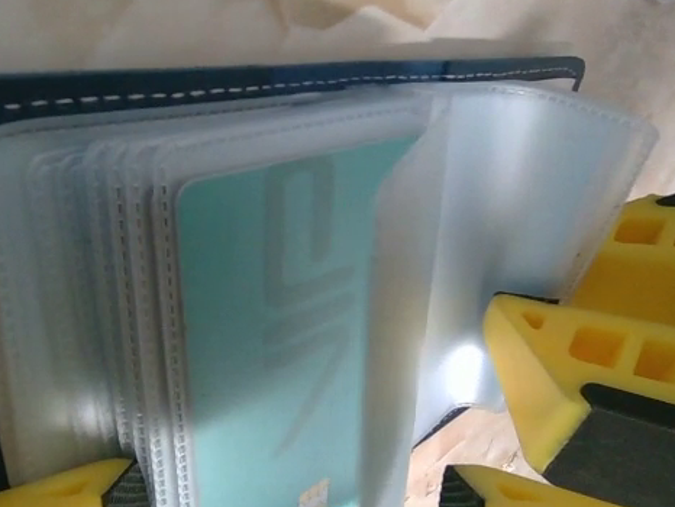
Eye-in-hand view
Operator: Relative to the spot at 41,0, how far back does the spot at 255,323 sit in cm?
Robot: 2.2 cm.
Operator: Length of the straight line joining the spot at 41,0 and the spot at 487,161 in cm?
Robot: 9.2 cm.
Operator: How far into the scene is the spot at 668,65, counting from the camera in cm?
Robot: 20.4 cm.
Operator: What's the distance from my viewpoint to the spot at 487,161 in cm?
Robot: 12.7 cm.
